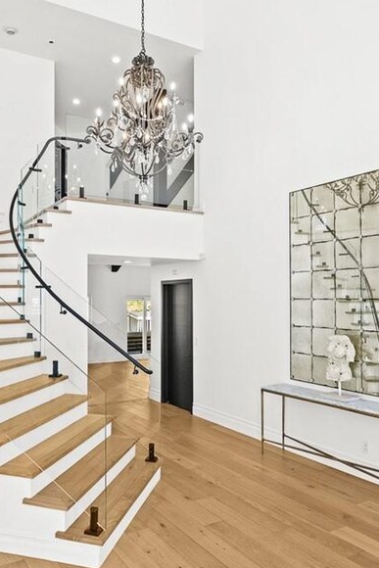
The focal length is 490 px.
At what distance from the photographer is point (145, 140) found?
454 centimetres

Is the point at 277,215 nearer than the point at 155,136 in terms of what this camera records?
No

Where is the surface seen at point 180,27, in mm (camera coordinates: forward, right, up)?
(7072, -140, 3661)

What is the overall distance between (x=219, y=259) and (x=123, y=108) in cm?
276

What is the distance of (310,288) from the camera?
17.9ft

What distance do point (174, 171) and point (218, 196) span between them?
97cm

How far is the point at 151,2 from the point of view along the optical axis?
6852 millimetres

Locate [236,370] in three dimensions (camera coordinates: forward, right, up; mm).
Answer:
(6484, 607, -1144)

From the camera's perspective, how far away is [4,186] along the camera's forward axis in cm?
773

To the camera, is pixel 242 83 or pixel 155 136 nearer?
pixel 155 136

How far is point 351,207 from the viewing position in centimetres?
504

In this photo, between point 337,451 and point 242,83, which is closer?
point 337,451

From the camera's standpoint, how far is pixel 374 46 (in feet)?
16.1

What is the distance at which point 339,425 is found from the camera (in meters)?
5.18

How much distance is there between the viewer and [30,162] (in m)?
7.66

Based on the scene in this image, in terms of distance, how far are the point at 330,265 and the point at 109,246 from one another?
280 centimetres

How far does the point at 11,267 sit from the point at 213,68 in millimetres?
3995

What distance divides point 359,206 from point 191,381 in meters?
3.69

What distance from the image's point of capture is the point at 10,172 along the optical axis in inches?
307

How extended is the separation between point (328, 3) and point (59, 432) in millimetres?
5136

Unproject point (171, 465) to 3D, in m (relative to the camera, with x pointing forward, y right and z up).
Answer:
(5.08, -0.19, -1.90)
